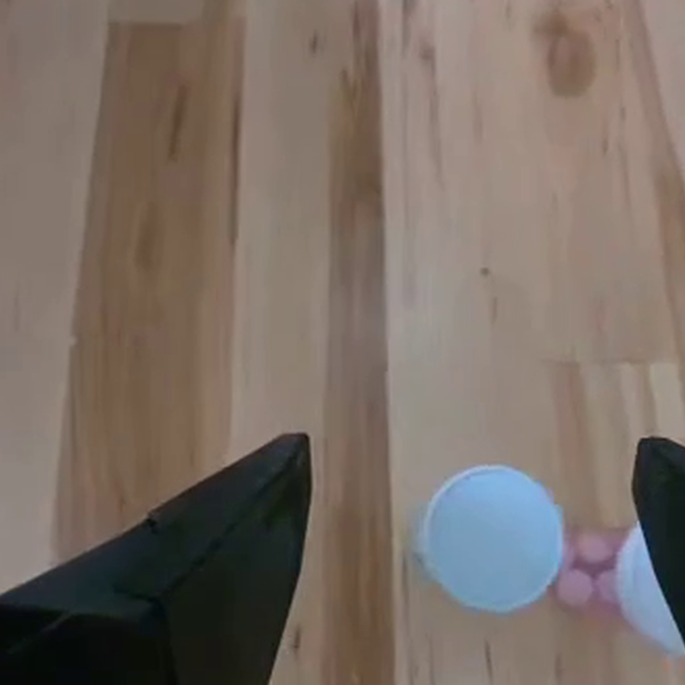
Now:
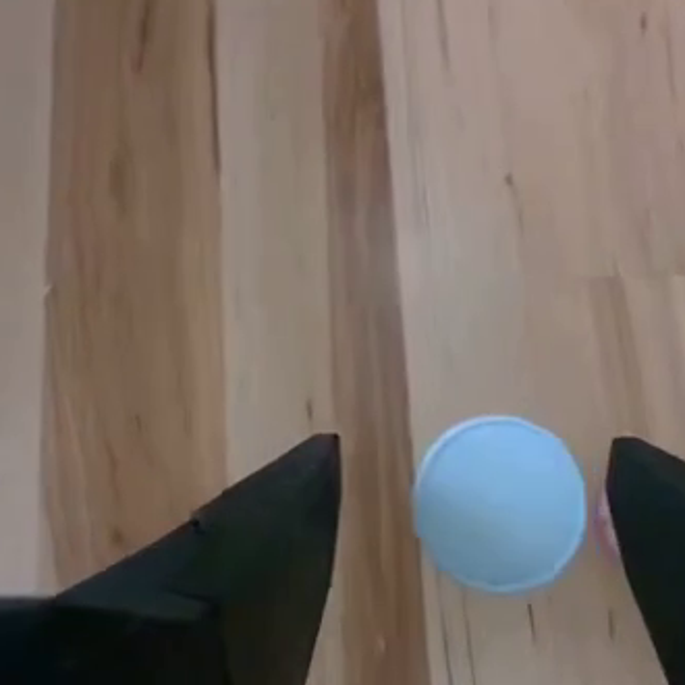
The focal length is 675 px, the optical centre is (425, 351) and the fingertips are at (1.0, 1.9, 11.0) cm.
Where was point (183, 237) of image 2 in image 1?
[200, 303]
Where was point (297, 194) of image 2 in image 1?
[303, 270]
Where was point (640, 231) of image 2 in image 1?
[595, 323]
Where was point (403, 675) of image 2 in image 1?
out of view
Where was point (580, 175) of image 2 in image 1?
[546, 271]
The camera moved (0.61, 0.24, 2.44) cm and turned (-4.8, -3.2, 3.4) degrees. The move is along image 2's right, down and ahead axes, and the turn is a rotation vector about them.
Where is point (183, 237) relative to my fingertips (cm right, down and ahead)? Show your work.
In image 1: (200, 303)
Lens distortion: small
Without the rotation = (200, 303) rotated by (4.8, 3.2, -3.4) degrees = (235, 259)
Parallax in x = 235 - 183 = 52 px
Pixels from centre = 235 - 425 = -190 px
Depth = (focal length * move right - pixels from centre * move ahead) / parallax = (675 * 0.61 - (-190) * 2.44) / 52 = (411.75 - (-463.6)) / 52 = 875.35 / 52 = 16.8 cm
Right of the camera = (x - centre x) * depth / focal length = (183 - 425) * 16.8 / 675 = -6.0 cm
Down from the camera = (y - centre y) * depth / focal length = (237 - 351) * 16.8 / 675 = -2.8 cm
Offset = (right, down, depth) - fingertips = (-6.0, -2.8, 16.8) - (1.0, 1.9, 11.0) = (-7.0, -4.7, 5.8) cm
Between the fingers? no
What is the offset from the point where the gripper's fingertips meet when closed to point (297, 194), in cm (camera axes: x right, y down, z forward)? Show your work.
In image 1: (303, 270)
Lens distortion: small
Without the rotation = (303, 270) rotated by (4.8, 3.2, -3.4) degrees = (334, 219)
Parallax in x = 334 - 297 = 37 px
Pixels from centre = 334 - 425 = -91 px
Depth = (focal length * move right - pixels from centre * move ahead) / parallax = (675 * 0.61 - (-91) * 2.44) / 37 = (411.75 - (-222.04)) / 37 = 633.79 / 37 = 17.1 cm
Right of the camera = (x - centre x) * depth / focal length = (297 - 425) * 17.1 / 675 = -3.2 cm
Down from the camera = (y - centre y) * depth / focal length = (194 - 351) * 17.1 / 675 = -4.0 cm
Offset = (right, down, depth) - fingertips = (-3.2, -4.0, 17.1) - (1.0, 1.9, 11.0) = (-4.2, -5.9, 6.1) cm
Between the fingers? no
